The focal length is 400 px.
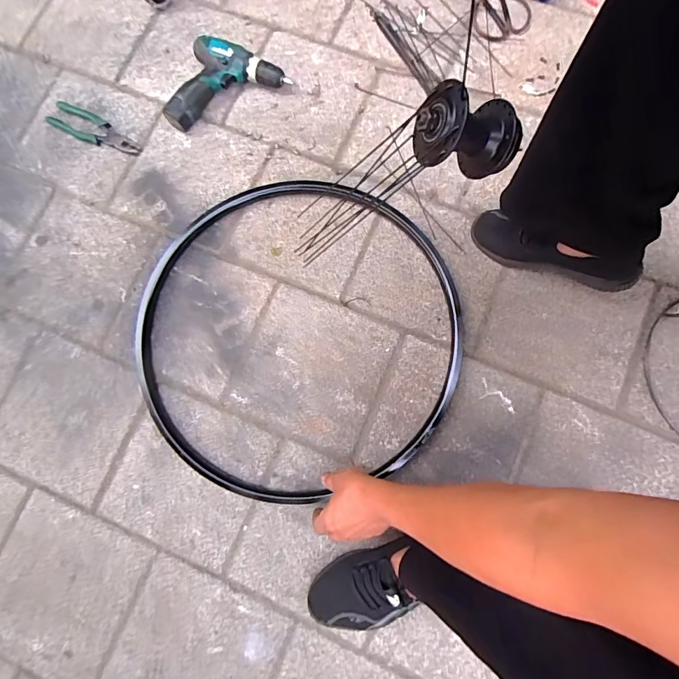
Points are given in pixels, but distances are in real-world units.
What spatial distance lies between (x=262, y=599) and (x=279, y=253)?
0.589 metres

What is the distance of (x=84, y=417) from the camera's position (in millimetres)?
711

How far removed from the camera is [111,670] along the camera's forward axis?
0.632 meters

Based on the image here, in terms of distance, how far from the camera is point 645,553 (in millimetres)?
223

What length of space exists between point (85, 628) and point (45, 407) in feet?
1.205

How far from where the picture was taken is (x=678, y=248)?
0.714 m

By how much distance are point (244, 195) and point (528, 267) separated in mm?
535

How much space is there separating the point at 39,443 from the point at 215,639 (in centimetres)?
44.4

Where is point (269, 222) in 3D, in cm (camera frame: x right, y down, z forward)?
(-13.3, -22.3, 77.1)

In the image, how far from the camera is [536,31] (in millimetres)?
822

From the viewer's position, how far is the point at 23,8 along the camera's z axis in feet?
2.837

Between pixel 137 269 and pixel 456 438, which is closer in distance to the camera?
pixel 456 438

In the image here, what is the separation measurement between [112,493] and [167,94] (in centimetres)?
77.4

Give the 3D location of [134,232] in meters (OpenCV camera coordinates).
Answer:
(-0.398, -0.208, 0.780)

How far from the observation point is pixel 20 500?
0.683 m

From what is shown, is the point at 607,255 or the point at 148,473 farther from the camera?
the point at 148,473

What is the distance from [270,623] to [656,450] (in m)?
0.675

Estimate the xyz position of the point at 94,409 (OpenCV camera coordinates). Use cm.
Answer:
(-43.2, 12.4, 71.2)

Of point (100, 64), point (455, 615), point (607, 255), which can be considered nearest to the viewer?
point (455, 615)

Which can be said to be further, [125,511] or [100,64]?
[100,64]

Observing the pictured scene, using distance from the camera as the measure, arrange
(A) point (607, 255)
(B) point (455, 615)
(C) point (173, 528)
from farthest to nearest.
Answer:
(C) point (173, 528)
(A) point (607, 255)
(B) point (455, 615)

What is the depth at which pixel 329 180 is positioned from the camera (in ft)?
2.562

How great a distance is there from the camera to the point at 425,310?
0.722 meters
